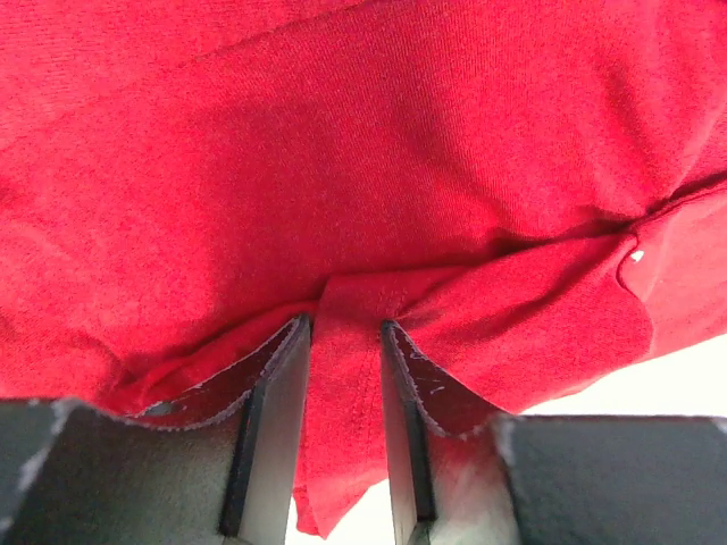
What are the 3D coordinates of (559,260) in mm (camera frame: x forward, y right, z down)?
(149, 67, -5)

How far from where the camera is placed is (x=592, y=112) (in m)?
0.119

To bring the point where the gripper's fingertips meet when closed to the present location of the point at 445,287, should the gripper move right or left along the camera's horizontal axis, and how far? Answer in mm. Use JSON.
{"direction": "right", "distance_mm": 33}

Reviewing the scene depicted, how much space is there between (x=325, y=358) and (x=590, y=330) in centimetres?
9.0

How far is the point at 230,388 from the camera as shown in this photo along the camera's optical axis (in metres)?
0.085

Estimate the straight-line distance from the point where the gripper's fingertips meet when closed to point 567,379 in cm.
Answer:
7.9

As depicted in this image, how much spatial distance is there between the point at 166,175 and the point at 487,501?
0.318 feet

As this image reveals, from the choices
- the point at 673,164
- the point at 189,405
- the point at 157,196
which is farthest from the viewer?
the point at 673,164

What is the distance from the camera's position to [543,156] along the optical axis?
0.125m

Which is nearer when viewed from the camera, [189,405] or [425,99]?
[189,405]

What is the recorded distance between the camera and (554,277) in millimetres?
150

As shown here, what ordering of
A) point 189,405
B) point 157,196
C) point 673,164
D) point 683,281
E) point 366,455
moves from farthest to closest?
point 683,281 > point 366,455 > point 673,164 > point 157,196 > point 189,405

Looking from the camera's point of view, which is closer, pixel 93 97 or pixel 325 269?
pixel 93 97

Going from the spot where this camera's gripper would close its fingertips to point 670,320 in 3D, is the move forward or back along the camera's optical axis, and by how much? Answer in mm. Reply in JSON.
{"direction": "forward", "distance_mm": 65}

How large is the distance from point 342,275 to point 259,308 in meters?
0.028

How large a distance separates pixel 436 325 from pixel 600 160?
71 mm

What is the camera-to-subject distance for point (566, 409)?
0.260m

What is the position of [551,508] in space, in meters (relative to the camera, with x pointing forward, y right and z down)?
(0.029, 0.013, 0.015)

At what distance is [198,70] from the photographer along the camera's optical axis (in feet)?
0.299

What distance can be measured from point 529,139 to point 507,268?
0.143ft

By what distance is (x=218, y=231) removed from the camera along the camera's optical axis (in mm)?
117

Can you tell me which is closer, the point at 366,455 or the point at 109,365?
the point at 109,365

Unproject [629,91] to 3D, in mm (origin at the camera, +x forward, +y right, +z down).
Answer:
(116, 70, -48)

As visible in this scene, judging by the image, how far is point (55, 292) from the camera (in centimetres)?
11.5

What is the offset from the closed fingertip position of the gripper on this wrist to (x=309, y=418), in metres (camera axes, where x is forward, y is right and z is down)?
(0.015, -0.013, 0.035)

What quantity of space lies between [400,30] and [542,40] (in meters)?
0.035

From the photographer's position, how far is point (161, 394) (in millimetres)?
139
